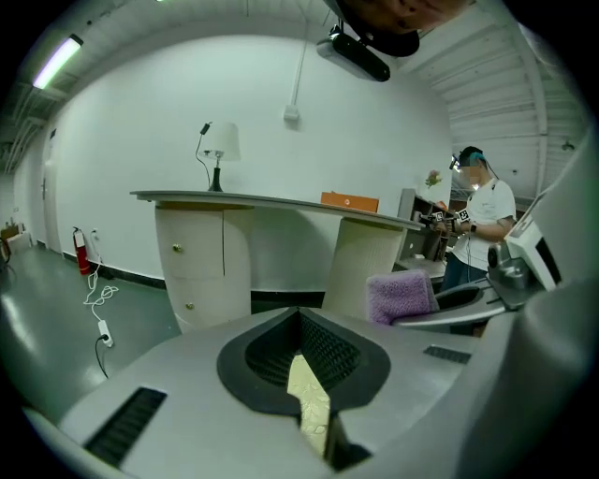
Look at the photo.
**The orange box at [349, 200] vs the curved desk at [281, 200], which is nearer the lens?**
The curved desk.

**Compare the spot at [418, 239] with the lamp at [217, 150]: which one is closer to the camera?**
The lamp at [217, 150].

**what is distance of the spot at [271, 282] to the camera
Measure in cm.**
Approx. 100.2 centimetres.

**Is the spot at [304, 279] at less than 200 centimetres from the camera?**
Yes.

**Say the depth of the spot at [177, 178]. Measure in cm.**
Approx. 70.4 centimetres.

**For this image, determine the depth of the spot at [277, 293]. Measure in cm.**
Approx. 102.9 centimetres.

